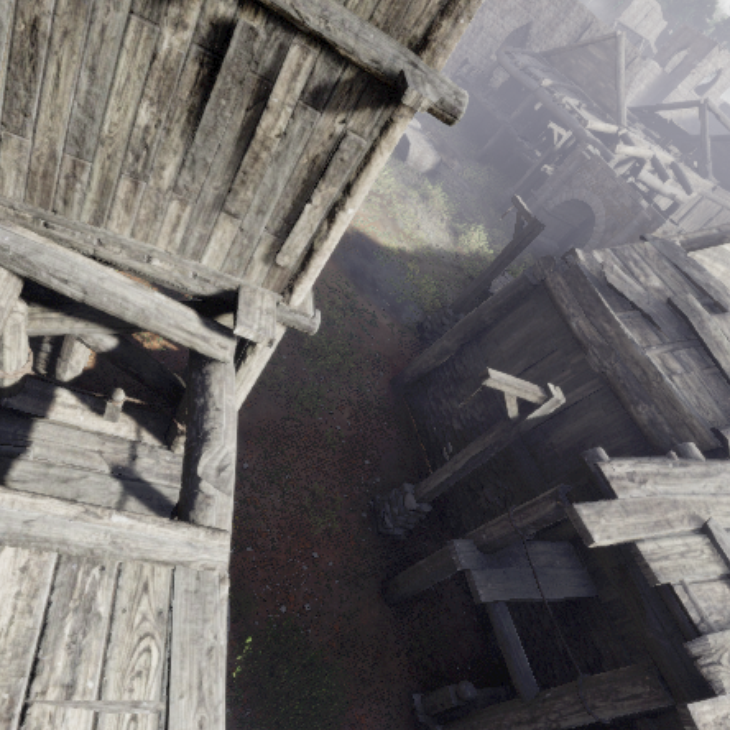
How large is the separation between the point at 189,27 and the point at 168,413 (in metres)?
7.57

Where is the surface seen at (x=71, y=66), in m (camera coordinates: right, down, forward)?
(-2.33, -2.36, 3.84)

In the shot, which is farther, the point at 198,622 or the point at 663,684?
the point at 663,684

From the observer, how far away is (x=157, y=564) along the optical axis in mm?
3970

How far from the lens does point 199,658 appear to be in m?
3.82

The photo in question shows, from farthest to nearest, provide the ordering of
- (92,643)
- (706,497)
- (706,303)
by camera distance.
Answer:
(706,303) > (706,497) > (92,643)

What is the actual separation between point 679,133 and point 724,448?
3929 centimetres

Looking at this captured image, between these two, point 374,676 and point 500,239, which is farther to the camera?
point 500,239

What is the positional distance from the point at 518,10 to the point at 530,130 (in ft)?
40.1

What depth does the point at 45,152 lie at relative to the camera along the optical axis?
14.0ft

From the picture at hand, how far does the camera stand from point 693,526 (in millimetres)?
7006

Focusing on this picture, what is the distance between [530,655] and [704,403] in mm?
5410

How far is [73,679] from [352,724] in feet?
21.8

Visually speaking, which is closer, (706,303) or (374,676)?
(374,676)

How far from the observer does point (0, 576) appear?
3205mm

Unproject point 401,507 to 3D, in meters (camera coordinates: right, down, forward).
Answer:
(0.68, 2.78, 10.71)

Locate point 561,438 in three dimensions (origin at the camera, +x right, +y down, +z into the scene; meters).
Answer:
(3.72, 1.36, 10.57)

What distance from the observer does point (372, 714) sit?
29.1 ft

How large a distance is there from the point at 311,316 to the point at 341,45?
2.95m

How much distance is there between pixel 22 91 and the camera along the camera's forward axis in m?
3.90

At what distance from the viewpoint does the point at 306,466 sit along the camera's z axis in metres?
11.1

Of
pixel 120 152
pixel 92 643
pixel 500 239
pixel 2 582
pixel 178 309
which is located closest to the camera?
pixel 2 582

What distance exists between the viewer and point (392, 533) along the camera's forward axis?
36.5 feet
